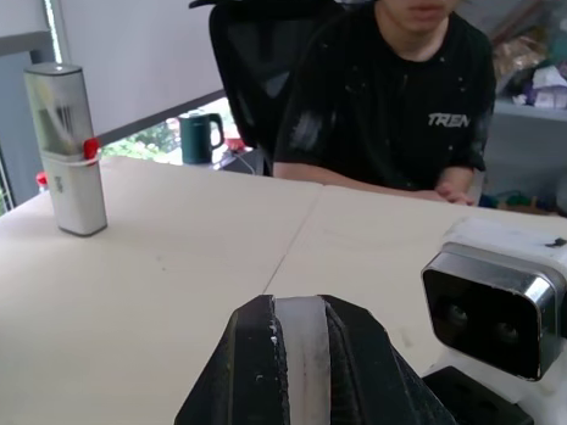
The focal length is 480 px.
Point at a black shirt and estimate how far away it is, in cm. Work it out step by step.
Location: (373, 116)
Endpoints: (295, 83), (492, 110)
Apparent size = √((492 − 295)² + (110 − 83)²) = 199 px
True size ≈ 40.4 cm
Distance from the camera = focal length × true size ÷ apparent size = 480 × 40.4 ÷ 199 = 97.4 cm
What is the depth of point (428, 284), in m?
0.168
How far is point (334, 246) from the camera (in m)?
0.576
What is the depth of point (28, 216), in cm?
60.7
